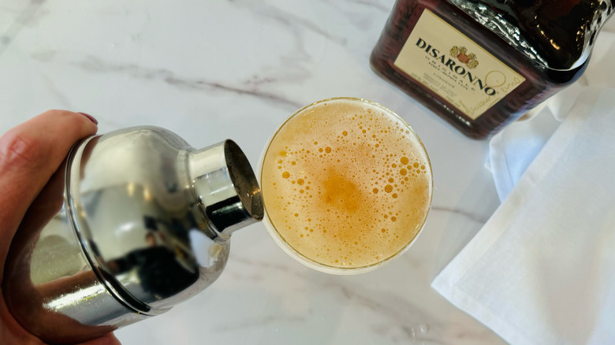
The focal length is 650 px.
What width must the gripper clear to close on the amber drink @ [345, 186] (centimetres)?
Answer: 9.9cm.
Hey, how wide's the glass rim @ [310, 261] (centimetres)?
Answer: 10.1cm.
What's the span of the bottle label @ [456, 66] along its longest direction (centimetres)?
Answer: 6.4cm.
Tell me: the shaker lid @ [225, 187] or the bottle label @ [456, 66], which is nearer the camera?
Answer: The shaker lid.
